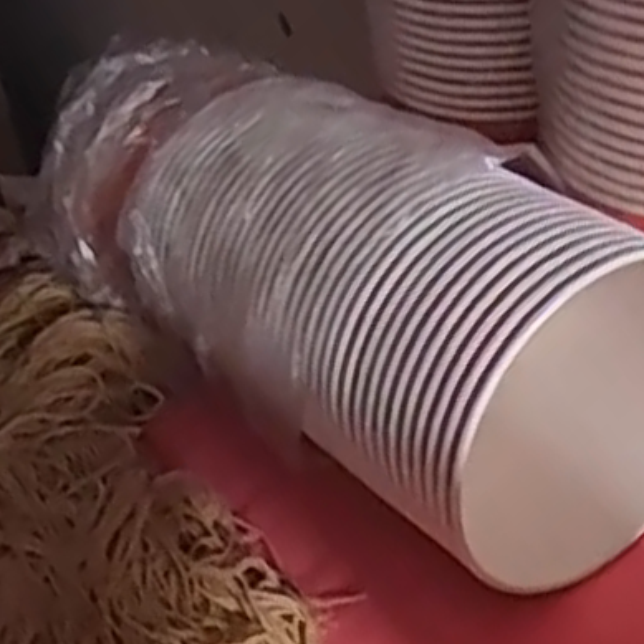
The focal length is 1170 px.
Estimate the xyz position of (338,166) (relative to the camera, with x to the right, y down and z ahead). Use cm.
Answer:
(0.8, -7.5, 56.5)

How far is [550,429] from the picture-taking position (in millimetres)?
557

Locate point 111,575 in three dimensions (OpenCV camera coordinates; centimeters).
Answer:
(-9.0, 10.9, 51.5)

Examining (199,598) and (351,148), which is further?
(351,148)

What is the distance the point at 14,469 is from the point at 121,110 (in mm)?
225

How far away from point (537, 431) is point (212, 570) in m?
0.165

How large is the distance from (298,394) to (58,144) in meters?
0.264

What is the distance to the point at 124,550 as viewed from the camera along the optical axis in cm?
51.8

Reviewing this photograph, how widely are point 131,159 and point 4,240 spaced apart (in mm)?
593

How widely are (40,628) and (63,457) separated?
97 mm

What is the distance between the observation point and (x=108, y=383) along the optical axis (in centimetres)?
63.0

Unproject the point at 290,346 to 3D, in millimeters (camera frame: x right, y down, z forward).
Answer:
(-14, 11, 535)

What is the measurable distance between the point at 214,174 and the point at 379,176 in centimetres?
10.3

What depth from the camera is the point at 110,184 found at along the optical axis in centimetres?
66.8

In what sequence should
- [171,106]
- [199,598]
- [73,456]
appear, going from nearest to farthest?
[199,598] < [73,456] < [171,106]

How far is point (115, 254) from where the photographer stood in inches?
26.27

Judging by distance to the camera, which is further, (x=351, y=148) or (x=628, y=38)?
(x=351, y=148)

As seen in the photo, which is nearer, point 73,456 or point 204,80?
point 73,456

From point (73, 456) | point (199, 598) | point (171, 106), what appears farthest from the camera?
point (171, 106)

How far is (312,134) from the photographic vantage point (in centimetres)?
58.8

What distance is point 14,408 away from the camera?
1.949 ft

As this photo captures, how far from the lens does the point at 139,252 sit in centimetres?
62.5

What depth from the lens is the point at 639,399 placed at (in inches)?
21.64
